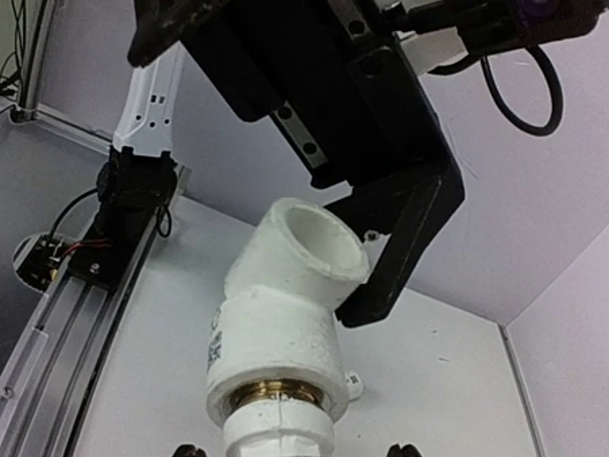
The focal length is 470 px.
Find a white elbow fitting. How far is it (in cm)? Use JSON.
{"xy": [278, 395], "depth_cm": 10.4}
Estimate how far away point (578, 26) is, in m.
0.123
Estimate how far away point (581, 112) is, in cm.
69.6
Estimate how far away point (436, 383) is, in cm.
71.9
